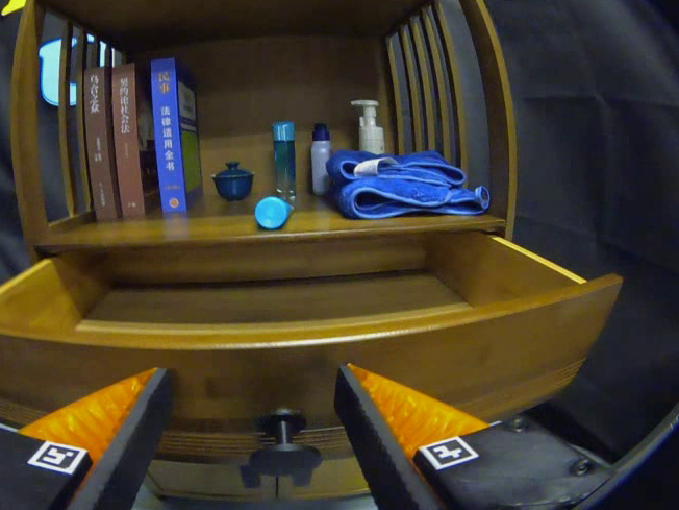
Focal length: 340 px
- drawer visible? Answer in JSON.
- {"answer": true}
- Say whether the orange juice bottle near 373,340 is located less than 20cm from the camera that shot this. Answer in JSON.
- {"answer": null}
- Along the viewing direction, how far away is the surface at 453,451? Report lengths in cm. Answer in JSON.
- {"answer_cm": 7}
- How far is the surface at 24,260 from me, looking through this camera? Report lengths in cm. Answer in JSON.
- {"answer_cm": 78}
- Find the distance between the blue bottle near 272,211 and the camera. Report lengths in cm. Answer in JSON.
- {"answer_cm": 32}
